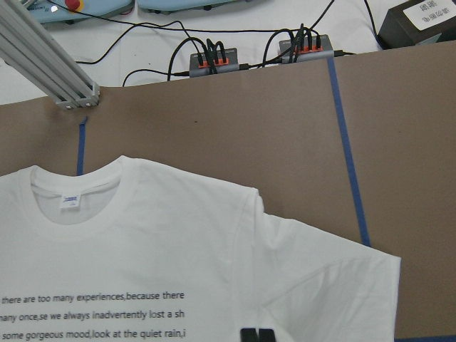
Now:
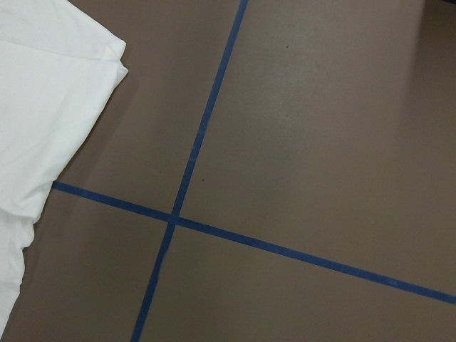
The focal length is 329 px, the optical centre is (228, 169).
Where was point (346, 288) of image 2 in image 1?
out of view
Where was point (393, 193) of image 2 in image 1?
out of view
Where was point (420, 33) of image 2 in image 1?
out of view
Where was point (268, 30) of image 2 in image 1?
[375, 124]
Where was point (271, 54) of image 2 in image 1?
[390, 144]
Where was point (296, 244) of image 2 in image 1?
out of view
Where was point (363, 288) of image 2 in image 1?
out of view
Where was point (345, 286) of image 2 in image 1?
out of view
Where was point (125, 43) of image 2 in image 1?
[256, 189]
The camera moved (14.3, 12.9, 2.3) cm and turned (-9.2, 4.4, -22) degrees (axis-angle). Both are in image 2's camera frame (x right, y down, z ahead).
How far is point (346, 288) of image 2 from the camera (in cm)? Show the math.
Same point in image 1: out of view, so can't triangulate
Depth by eye ≈ 39.9 cm
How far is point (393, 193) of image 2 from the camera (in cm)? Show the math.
Same point in image 1: out of view, so can't triangulate
Depth by eye ≈ 42.1 cm
